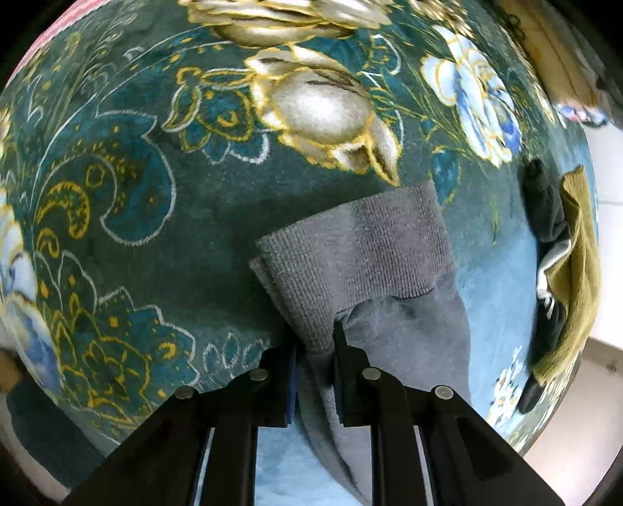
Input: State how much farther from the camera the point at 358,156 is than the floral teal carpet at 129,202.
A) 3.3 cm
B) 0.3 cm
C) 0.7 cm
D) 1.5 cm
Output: A
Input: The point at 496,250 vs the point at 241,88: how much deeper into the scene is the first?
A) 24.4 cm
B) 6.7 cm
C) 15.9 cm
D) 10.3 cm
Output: B
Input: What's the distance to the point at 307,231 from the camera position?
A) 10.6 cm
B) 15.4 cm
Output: A
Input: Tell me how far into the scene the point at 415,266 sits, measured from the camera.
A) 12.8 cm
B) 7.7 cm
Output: A
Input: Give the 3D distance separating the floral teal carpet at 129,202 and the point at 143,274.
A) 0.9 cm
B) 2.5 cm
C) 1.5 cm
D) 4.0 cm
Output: D
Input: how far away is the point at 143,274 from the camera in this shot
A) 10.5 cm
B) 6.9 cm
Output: A
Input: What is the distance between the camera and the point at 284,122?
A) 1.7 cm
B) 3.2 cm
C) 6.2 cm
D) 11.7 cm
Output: D
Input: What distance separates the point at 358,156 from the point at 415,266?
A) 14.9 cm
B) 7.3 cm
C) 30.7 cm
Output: B
